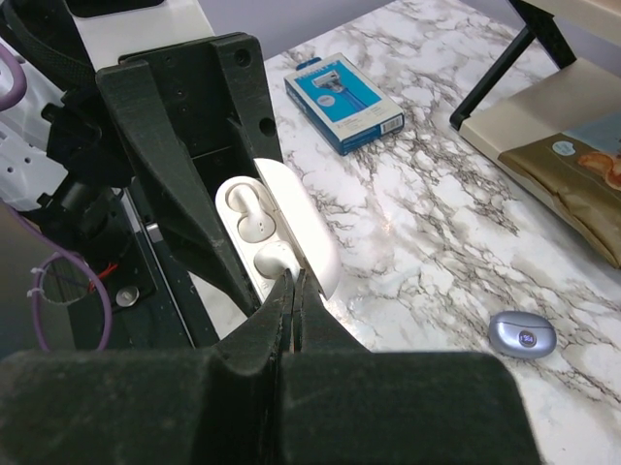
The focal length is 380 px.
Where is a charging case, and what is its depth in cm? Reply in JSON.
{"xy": [285, 199], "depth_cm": 15.0}
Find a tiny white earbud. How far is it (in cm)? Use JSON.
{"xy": [275, 257], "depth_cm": 15.0}
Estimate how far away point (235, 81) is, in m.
0.174
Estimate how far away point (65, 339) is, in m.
0.469
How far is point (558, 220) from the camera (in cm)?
47.7
